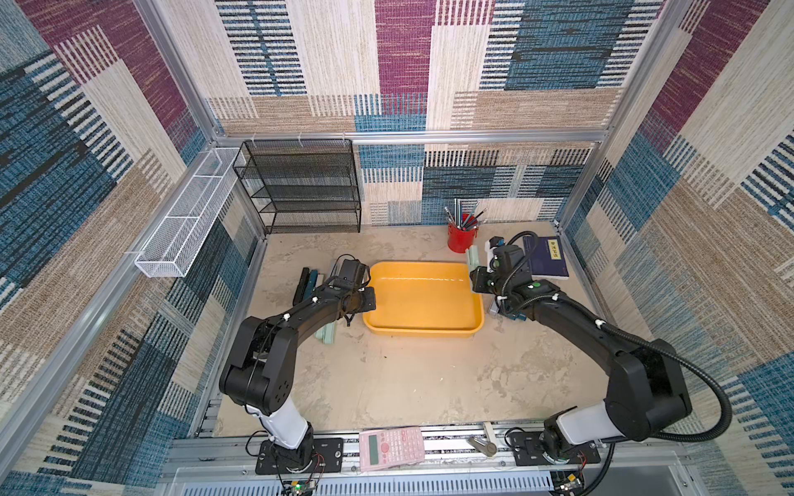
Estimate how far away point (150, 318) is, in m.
0.712
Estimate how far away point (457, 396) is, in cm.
83.8
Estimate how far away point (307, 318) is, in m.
0.561
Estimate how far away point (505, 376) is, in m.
0.866
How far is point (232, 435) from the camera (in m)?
0.786
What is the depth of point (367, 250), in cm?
116.4
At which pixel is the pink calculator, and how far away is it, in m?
(385, 446), 0.751 m
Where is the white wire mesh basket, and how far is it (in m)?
(172, 245), 0.722 m
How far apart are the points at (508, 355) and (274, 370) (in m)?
0.677
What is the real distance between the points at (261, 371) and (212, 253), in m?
0.616
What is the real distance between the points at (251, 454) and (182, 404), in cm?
24.2
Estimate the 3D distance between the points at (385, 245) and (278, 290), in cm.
40.4
